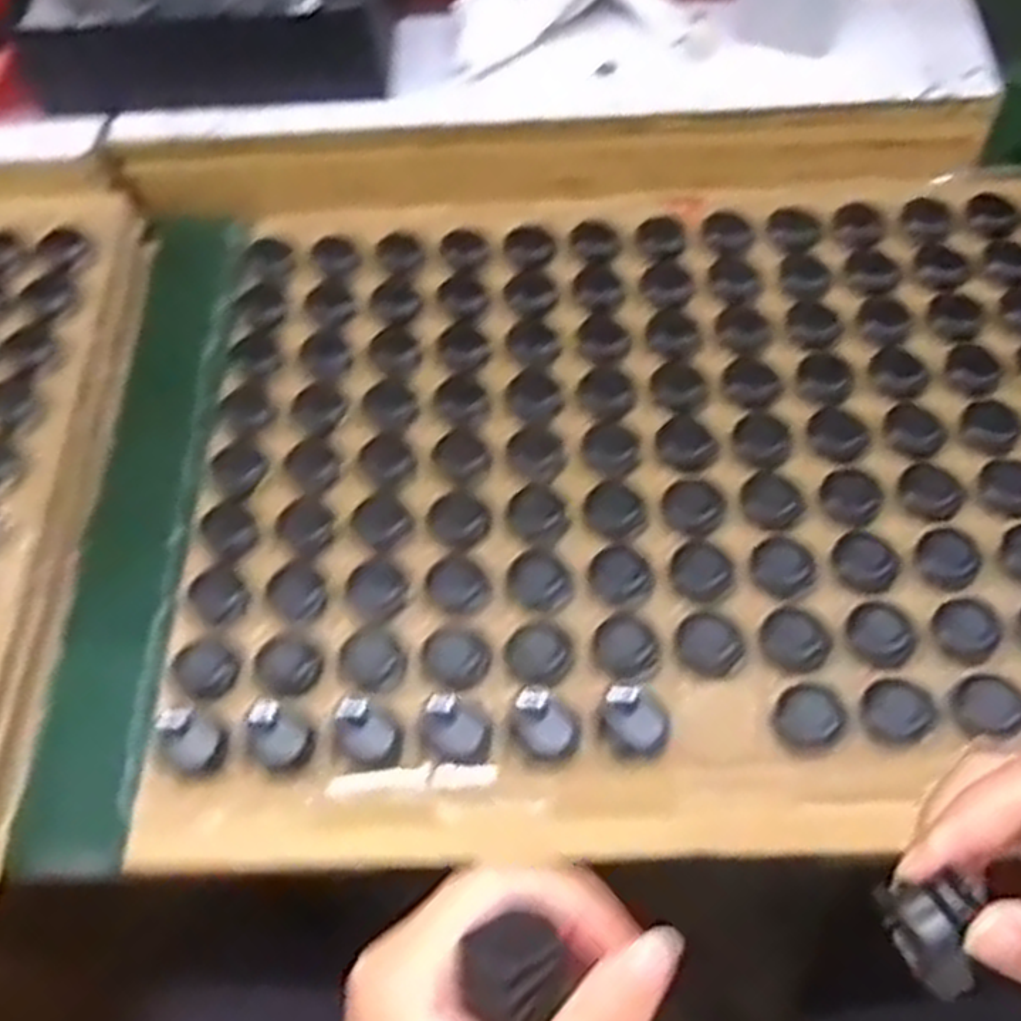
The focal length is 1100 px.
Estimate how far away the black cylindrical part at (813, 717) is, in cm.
46.7
